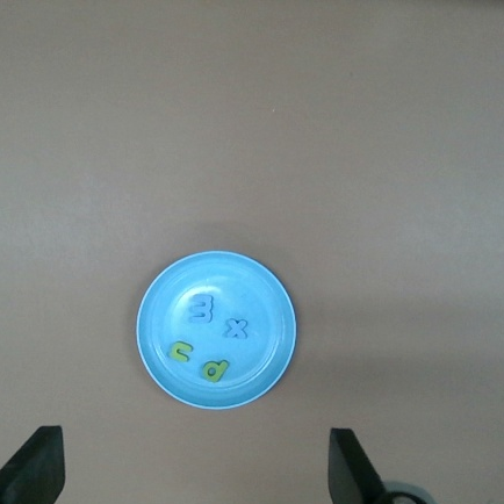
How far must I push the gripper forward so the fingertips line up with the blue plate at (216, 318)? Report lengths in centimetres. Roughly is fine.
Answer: It's 42 centimetres.
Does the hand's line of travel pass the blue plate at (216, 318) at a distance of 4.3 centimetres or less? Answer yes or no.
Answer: Yes
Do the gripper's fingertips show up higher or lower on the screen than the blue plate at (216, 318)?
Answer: In the camera image, the gripper's fingertips appear lower than the blue plate at (216, 318).
